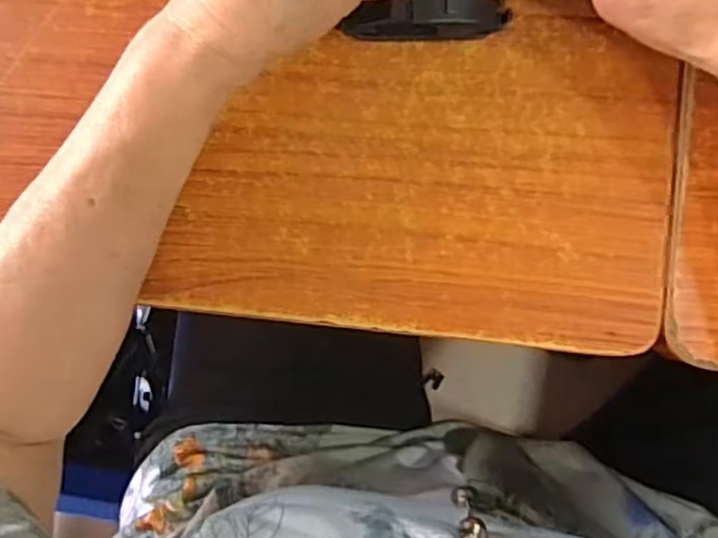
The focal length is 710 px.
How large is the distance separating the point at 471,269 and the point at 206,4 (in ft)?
0.56

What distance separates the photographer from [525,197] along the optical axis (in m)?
0.34

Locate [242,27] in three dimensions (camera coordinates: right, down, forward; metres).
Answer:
(-0.049, -0.100, 0.283)

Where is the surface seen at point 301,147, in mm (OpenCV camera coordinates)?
(-30, -61, 345)

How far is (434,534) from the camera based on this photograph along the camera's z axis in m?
0.29

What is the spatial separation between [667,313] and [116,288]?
251mm

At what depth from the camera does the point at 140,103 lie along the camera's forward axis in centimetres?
28.3

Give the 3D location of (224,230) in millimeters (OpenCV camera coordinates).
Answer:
(-68, -20, 344)

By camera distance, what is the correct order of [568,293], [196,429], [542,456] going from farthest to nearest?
[542,456] > [196,429] > [568,293]

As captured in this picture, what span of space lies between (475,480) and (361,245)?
16.7 cm

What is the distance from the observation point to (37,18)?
0.35 metres

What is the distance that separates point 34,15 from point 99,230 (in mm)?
142

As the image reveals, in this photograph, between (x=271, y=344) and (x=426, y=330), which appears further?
(x=271, y=344)

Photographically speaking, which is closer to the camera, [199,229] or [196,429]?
[199,229]

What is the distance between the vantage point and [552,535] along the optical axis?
307mm

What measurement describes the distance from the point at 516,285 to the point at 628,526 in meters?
0.19

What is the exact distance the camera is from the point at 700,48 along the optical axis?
0.29 m

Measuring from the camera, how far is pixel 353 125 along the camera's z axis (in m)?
0.35

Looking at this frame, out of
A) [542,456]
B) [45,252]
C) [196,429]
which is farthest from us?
[542,456]

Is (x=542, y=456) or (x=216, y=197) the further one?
(x=542, y=456)

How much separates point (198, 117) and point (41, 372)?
0.13m

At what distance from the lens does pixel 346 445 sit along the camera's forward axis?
0.43m

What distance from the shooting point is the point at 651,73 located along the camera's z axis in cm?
34.3
